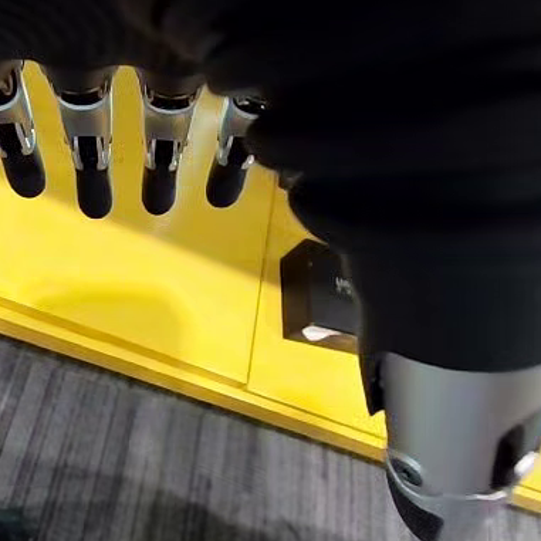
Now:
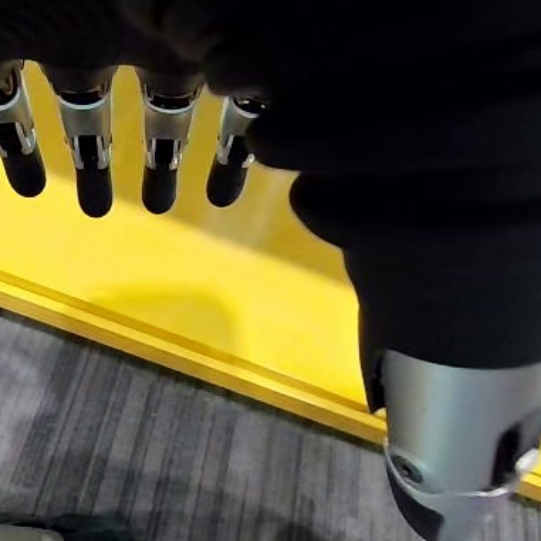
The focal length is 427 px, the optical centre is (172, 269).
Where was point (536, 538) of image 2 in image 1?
hidden
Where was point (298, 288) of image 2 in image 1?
[187, 275]
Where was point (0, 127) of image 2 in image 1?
on the gripper
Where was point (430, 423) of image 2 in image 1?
on the gripper
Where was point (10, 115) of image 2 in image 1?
on the gripper
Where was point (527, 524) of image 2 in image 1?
hidden
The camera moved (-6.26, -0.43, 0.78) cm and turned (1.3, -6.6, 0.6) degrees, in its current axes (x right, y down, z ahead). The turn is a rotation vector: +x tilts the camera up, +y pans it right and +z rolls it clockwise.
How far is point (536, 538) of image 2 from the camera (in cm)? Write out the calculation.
Same point in image 1: hidden, so can't triangulate
Depth: about 61.2 cm
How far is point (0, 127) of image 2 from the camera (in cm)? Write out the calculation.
Same point in image 1: it moves with the camera, so can't triangulate
Depth: about 12.3 cm
